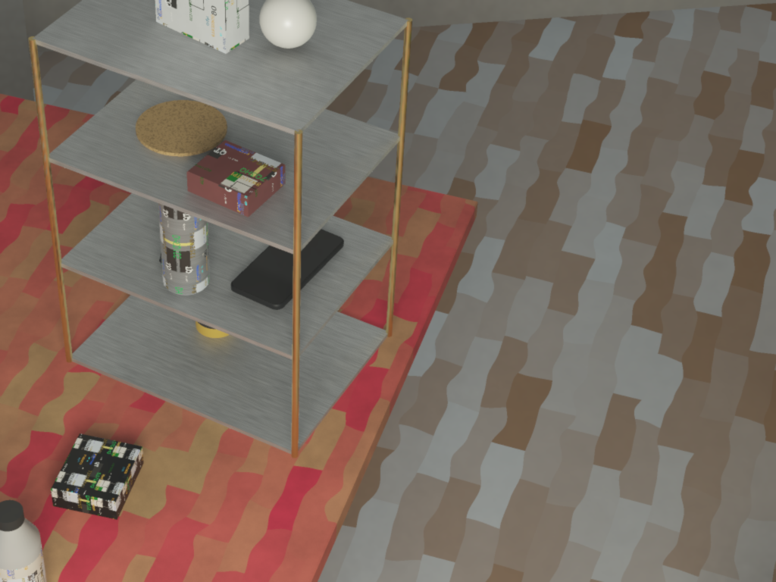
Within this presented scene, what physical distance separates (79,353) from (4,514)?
0.40m

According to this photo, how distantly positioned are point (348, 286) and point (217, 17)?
373 millimetres

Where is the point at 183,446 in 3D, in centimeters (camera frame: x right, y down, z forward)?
(-23.6, 18.0, 188.2)

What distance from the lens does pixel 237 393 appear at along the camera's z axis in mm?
1942

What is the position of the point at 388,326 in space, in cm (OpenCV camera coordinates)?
(0.0, 4.5, 202.6)

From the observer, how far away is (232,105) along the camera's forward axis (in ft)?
5.26

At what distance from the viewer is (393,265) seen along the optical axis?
6.426ft

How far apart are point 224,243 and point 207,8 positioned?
1.152 feet

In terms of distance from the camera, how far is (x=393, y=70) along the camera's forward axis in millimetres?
3834

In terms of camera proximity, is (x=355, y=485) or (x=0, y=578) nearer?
(x=0, y=578)

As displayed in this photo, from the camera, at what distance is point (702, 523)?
2.83 meters

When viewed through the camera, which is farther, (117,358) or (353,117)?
(353,117)

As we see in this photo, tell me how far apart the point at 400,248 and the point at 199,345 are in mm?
324

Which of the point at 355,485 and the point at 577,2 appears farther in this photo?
the point at 577,2

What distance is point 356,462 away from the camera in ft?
6.15

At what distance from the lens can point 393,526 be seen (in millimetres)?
2788

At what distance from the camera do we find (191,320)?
203.4cm
